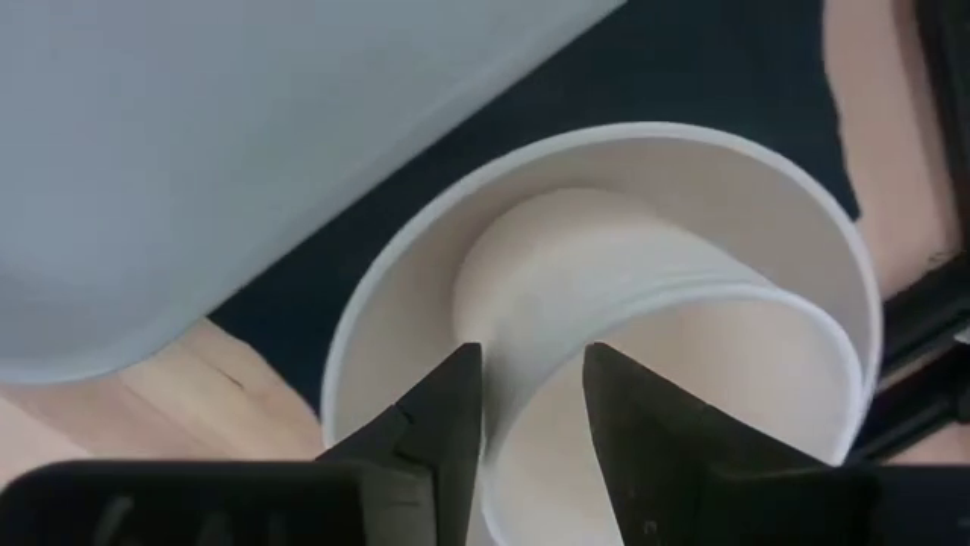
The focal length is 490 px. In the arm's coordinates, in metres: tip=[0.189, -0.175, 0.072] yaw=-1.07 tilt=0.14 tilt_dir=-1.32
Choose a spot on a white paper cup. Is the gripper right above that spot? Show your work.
White paper cup: pixel (584, 273)
Going straight down, the gripper lands at: (535, 359)
Offset right in the image ≈ 0.013 m
Offset up in the image ≈ 0.016 m
Image right, in the arm's axes = (cos(yaw), sin(yaw)) = (cos(-1.07), sin(-1.07)) = (0.480, -0.877)
Image up, in the arm's axes = (-sin(yaw), cos(yaw)) = (0.877, 0.480)
Move = offset right · image right + offset up · image up = 0.013 · (0.480, -0.877) + 0.016 · (0.877, 0.480) = (0.020, -0.004) m
Target = tip + move = (0.189, -0.175) + (0.020, -0.004) = (0.209, -0.179) m
Distance to move = √(0.020² + (-0.004)²) = 0.02040 m
Lined up (within 0.02 m)? 0.02040 ≥ 0.02, so no
